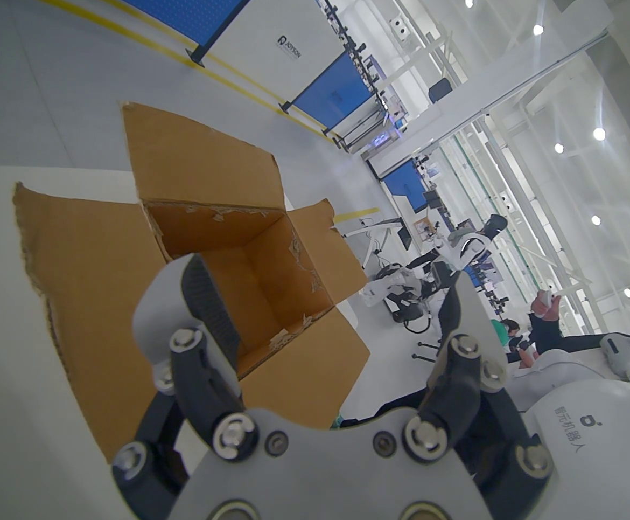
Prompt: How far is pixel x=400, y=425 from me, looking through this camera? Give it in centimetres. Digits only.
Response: 6

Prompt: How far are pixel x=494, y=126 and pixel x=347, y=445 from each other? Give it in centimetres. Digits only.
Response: 779

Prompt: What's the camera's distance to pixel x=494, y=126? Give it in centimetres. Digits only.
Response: 582

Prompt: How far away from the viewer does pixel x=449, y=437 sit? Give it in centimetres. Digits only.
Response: 6

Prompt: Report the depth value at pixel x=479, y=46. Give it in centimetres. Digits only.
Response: 544

